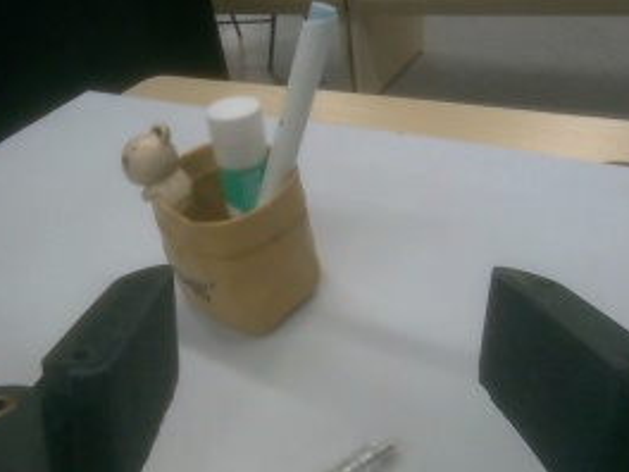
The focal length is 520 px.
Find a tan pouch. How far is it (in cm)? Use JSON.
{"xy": [244, 258], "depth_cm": 23.9}
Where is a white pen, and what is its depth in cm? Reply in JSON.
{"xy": [320, 27], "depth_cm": 20.3}
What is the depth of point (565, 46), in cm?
200.4
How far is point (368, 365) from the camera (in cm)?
25.0
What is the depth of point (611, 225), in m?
0.291
